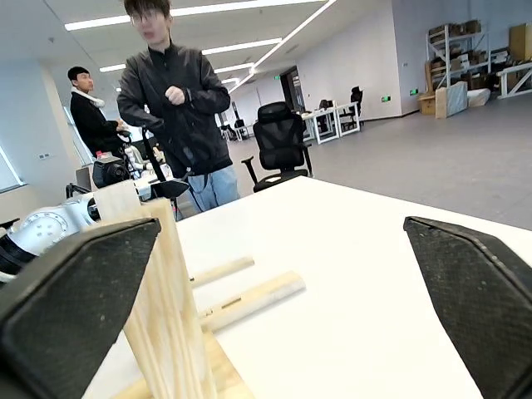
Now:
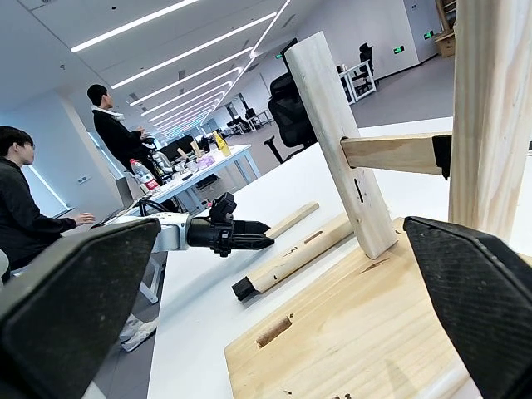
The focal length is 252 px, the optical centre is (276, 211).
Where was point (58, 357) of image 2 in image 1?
on the gripper
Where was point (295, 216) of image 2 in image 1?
[230, 268]
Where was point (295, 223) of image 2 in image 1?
[228, 275]
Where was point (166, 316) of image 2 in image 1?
hidden
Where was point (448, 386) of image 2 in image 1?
out of view
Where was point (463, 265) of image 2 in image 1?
on the gripper
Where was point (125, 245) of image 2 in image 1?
on the gripper
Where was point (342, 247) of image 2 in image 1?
[255, 319]
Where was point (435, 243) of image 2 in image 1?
on the gripper
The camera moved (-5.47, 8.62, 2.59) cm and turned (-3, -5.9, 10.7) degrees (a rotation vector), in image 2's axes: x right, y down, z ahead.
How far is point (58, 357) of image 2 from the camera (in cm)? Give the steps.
Same point in image 1: it moves with the camera, so can't triangulate
Depth by eye ≈ 5.2 cm
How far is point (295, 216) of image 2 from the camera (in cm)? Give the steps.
Same point in image 1: (230, 268)
Lens distortion: small
Without the rotation = (230, 268) rotated by (3, 5.9, -10.7) degrees = (266, 259)
Parallax in y = 259 − 216 = 43 px
Pixels from centre = 259 − 211 = 48 px
Depth = (focal length × move down − pixels from centre × move ahead) ÷ parallax = (252 × 8.62 − 48 × 2.59) ÷ 43 = (2172.24 − 124.32) ÷ 43 = 2047.92 ÷ 43 = 47.6 cm
